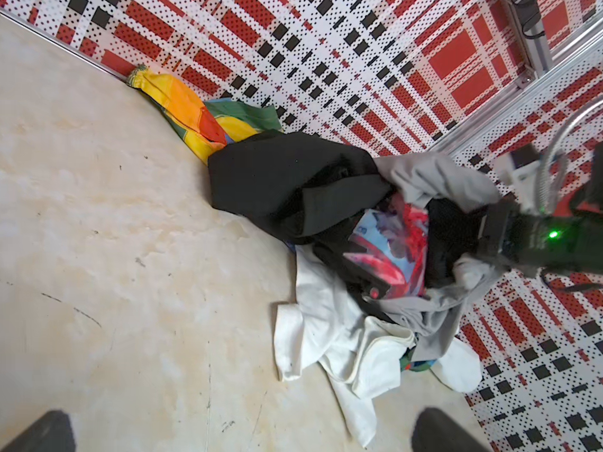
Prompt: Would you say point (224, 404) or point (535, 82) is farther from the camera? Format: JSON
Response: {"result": "point (535, 82)"}

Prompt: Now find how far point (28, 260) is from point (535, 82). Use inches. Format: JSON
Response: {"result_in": 36.6}

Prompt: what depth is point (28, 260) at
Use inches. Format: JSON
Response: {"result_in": 9.0}

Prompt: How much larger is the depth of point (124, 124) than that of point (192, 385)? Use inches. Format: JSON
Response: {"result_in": 4.8}

